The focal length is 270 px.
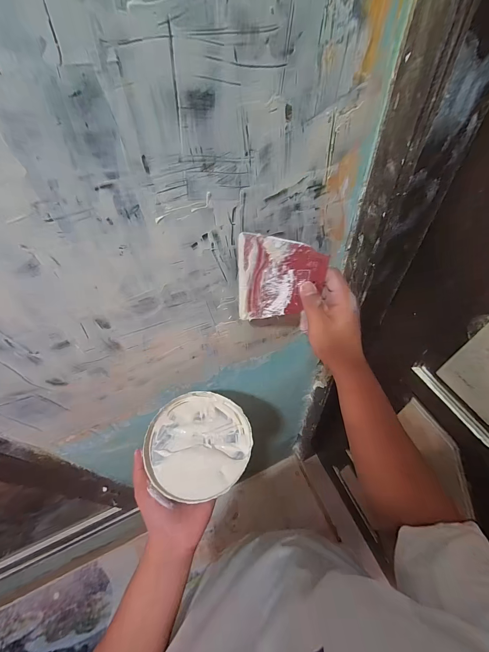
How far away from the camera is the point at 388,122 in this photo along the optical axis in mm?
276

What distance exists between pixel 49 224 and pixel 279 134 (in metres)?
0.224

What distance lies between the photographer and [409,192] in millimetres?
300

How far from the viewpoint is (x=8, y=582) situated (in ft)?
3.415

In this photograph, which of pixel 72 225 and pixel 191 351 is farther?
pixel 191 351

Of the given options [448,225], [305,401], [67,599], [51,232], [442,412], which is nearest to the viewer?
[51,232]

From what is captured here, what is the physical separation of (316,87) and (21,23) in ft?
0.701

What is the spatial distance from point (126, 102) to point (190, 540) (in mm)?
440

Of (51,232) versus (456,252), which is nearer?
(51,232)

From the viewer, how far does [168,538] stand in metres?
0.317

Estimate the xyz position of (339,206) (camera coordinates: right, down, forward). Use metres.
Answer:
(0.122, -0.154, 0.345)

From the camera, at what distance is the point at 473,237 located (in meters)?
0.336

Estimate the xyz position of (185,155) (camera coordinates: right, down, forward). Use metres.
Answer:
(-0.053, -0.151, 0.238)

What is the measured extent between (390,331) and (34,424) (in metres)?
0.621

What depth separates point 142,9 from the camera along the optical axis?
171 mm

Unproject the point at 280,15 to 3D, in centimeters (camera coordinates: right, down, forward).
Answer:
(2.6, -22.7, 19.7)

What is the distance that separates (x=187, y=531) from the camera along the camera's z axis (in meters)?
0.321

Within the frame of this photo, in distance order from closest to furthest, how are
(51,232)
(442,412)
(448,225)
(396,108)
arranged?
(51,232) < (396,108) < (448,225) < (442,412)

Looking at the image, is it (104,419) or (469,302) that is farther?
(104,419)

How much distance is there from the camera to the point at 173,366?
0.448 meters

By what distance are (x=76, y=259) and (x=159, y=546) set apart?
33.4 centimetres

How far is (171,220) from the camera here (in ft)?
0.903

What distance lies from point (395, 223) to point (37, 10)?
354mm
